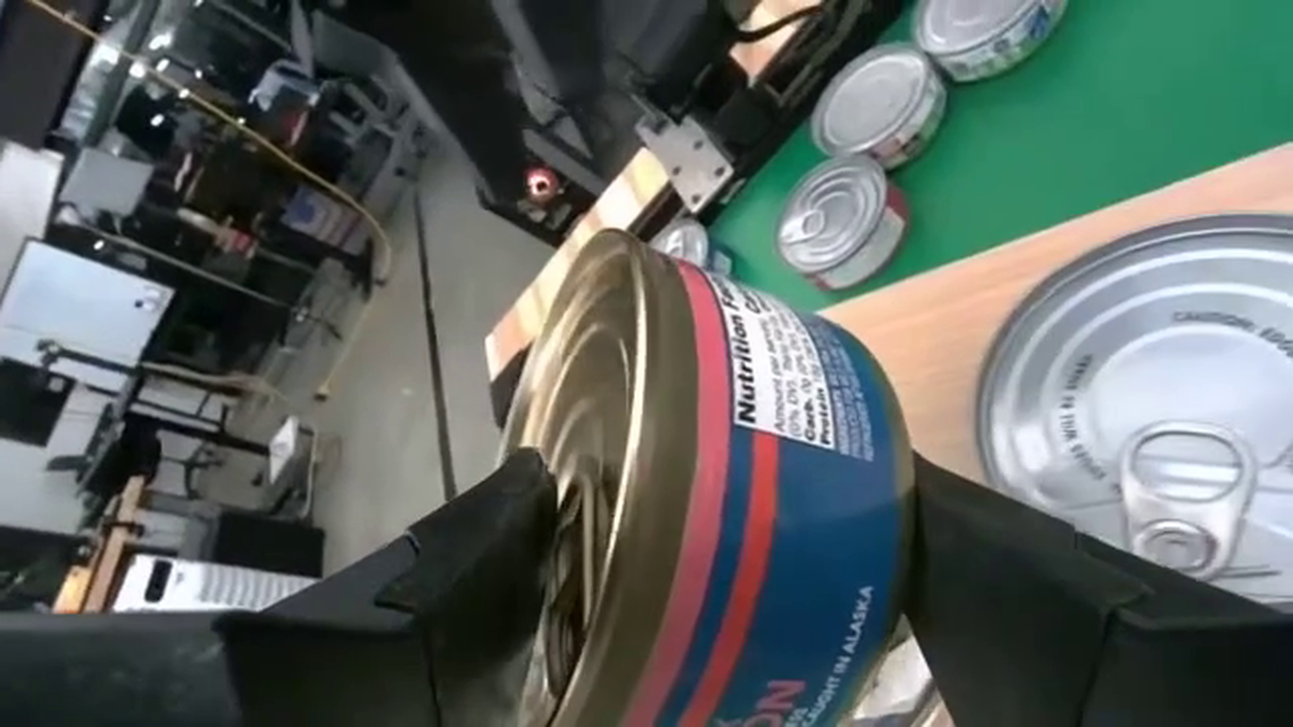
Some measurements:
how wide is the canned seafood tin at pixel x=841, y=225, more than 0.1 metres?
No

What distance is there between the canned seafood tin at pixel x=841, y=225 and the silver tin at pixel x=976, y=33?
14.5 centimetres

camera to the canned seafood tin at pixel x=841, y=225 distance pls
41.9 centimetres

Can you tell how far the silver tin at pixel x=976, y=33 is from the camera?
40.7 centimetres

